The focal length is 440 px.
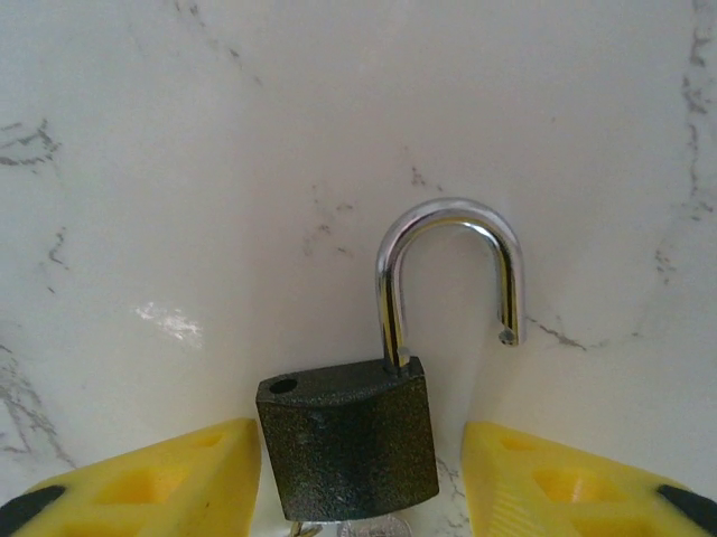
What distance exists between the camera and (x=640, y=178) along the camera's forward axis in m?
0.077

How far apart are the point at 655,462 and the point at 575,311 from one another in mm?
41

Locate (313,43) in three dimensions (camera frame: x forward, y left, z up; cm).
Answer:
(7.3, 0.8, 3.8)

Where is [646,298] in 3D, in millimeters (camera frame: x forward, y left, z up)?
(83, -55, -5)

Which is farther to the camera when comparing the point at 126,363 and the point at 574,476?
the point at 126,363

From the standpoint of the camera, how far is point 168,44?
0.074m

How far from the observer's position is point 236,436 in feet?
0.264

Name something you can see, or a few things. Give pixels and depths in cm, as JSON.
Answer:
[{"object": "black padlock", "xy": [347, 436], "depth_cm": 8.1}]

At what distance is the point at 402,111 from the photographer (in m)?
0.076

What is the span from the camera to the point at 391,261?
3.26 inches

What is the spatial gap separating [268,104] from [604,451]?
9.7cm

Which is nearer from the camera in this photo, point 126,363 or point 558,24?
point 558,24

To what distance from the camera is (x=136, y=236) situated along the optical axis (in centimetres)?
8.4

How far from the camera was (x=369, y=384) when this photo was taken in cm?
8.2

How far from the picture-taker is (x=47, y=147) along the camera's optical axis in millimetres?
80

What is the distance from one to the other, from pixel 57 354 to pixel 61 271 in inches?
0.75

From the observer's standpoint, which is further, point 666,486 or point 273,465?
point 273,465

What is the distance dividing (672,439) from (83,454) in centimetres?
12.9
